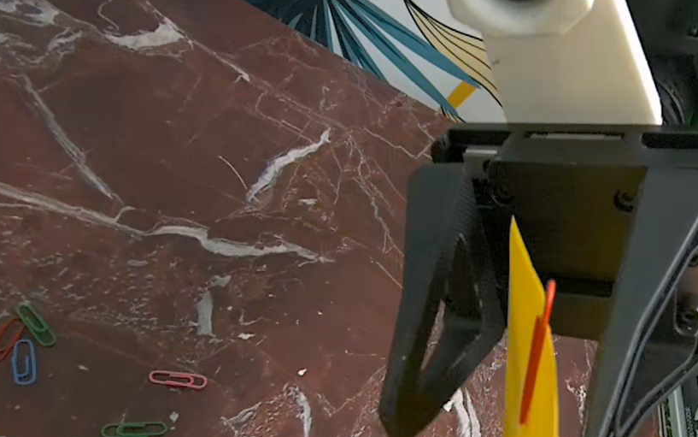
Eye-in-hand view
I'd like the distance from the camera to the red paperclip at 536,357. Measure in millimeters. 107 mm.
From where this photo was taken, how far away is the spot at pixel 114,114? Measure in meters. 0.508 m.
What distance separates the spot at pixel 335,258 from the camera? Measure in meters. 0.468 m.
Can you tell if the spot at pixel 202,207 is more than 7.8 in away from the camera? Yes.
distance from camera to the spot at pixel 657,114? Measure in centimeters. 16.6 cm.
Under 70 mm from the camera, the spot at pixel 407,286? No.
